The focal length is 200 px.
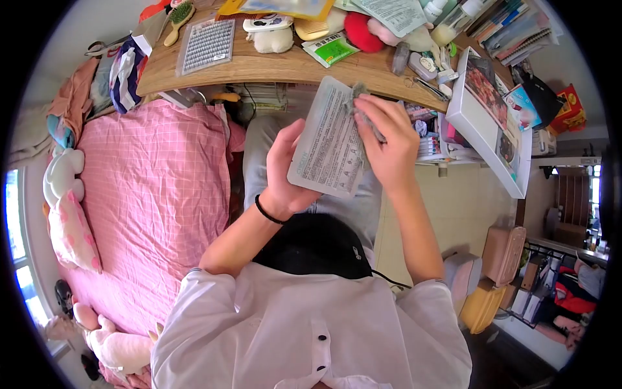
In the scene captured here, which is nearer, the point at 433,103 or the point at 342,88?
the point at 342,88

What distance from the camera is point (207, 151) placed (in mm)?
485

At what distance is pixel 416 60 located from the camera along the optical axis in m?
0.261

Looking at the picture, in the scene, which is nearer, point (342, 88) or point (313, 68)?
point (342, 88)

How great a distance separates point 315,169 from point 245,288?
0.261 m

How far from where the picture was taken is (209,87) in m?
0.519

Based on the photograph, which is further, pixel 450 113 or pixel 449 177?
pixel 449 177

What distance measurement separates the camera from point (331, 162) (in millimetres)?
259

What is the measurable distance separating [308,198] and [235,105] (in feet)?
2.402

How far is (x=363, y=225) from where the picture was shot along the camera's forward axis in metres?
0.456

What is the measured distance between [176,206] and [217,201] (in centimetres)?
12.5

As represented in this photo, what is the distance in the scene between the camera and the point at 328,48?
259 millimetres

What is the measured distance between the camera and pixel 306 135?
0.236 metres

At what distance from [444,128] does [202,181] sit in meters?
0.672

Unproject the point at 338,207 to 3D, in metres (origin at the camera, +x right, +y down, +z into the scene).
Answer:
(0.060, 0.027, 0.456)

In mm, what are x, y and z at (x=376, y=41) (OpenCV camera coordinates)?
(105, -250, 242)

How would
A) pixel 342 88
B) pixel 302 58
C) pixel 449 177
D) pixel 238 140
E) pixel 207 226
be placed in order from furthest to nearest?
pixel 449 177 > pixel 238 140 > pixel 207 226 > pixel 302 58 > pixel 342 88

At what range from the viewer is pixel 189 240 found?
0.479 metres

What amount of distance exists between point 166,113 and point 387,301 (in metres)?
0.672

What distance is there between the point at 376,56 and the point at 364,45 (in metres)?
0.035

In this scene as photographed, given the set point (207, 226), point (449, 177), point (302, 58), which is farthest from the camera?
point (449, 177)

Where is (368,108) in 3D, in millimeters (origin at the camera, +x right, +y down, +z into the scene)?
(71, -109, 228)

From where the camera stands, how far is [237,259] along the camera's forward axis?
30.2 cm
